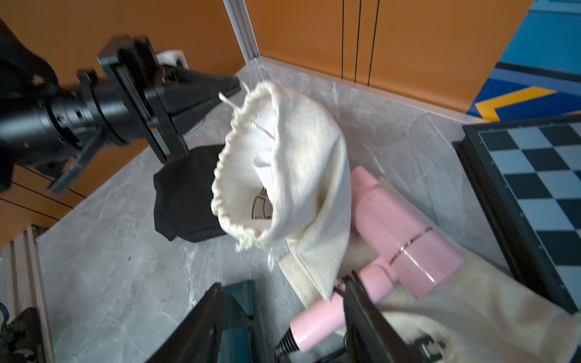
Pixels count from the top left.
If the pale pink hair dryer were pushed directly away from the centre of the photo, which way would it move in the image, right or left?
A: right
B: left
A

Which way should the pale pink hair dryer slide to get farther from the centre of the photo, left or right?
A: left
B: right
B

